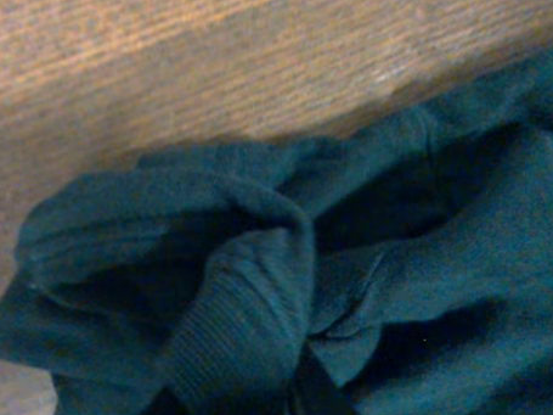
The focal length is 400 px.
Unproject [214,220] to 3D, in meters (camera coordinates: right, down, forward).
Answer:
(-0.015, 0.003, 0.096)

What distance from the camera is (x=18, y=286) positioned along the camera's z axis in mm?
98

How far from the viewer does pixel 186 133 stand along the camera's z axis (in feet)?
0.372

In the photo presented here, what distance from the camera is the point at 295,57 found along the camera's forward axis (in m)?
0.116

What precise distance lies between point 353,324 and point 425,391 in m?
0.030

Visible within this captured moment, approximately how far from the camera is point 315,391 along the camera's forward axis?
0.204ft

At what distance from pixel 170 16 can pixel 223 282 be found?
0.268 ft

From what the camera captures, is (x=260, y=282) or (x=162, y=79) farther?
(x=162, y=79)

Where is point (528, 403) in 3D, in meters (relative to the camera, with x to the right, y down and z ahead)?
(0.071, 0.055, 0.115)

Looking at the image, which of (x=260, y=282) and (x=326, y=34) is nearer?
(x=260, y=282)

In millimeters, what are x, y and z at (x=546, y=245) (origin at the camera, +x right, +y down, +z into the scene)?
(68, 10, 102)

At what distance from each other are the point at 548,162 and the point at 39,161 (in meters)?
0.137

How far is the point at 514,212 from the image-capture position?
101 mm

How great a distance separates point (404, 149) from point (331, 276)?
41 mm

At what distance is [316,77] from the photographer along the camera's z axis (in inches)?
4.62

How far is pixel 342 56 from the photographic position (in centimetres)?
11.8

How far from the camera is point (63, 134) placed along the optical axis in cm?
10.9

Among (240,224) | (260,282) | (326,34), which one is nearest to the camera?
(260,282)

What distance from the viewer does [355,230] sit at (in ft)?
0.357

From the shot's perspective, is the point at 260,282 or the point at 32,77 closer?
the point at 260,282

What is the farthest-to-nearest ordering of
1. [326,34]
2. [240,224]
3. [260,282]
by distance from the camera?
1. [326,34]
2. [240,224]
3. [260,282]

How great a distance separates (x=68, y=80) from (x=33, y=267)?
53 millimetres

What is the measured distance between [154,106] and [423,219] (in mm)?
82
